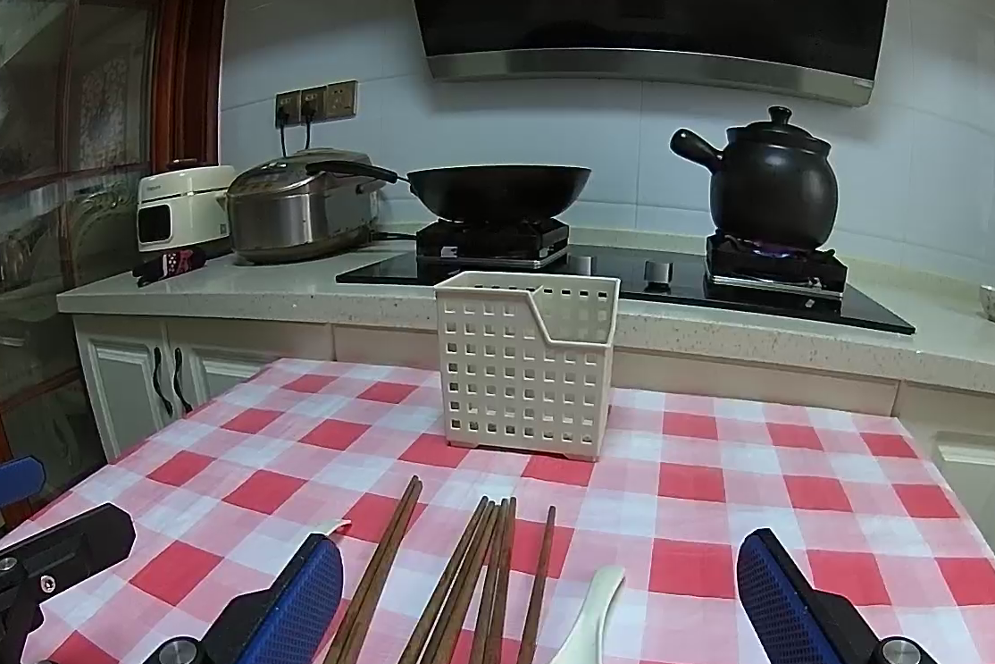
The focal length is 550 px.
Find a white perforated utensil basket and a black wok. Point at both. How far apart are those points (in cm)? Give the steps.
White perforated utensil basket: at (524, 343), depth: about 44.5 cm
Black wok: at (480, 194), depth: about 78.8 cm
Gap across the image: about 27.2 cm
Depth gap = 78.8 - 44.5 = 34.3 cm
Straight-line distance = sqrt(gap across the image^2 + depth gap^2) = sqrt(27.2^2 + 34.3^2) = 43.8 cm
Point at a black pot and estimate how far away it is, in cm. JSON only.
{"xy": [772, 178], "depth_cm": 70.0}
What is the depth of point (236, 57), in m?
1.156
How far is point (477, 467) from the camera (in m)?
0.463
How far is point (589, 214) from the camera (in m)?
1.132
